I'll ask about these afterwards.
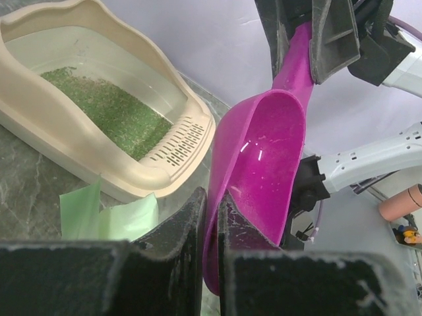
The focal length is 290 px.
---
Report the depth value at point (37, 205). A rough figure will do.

17 in.

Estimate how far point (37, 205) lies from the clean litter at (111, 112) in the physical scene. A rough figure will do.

9 in.

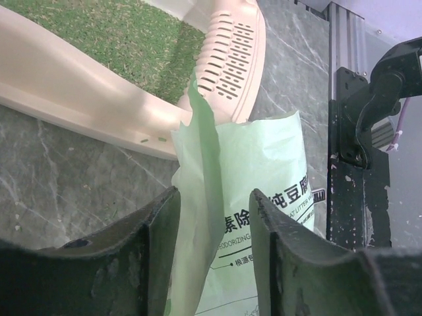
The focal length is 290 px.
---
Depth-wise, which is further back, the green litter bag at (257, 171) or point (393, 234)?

Point (393, 234).

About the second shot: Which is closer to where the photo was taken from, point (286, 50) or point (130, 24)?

Point (130, 24).

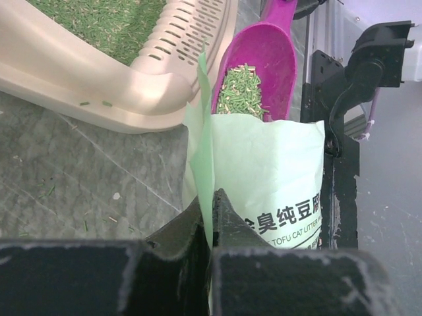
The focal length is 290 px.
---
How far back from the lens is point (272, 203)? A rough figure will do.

7 in.

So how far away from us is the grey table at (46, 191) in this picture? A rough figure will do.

11 in.

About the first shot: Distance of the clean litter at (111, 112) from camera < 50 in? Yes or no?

Yes.

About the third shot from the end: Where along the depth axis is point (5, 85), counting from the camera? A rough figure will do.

15 in.

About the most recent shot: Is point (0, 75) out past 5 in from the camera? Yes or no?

Yes.

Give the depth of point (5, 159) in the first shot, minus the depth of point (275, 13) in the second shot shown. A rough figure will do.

-4 in.

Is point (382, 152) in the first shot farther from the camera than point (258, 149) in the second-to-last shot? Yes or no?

Yes.

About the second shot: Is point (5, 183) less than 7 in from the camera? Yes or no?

No.

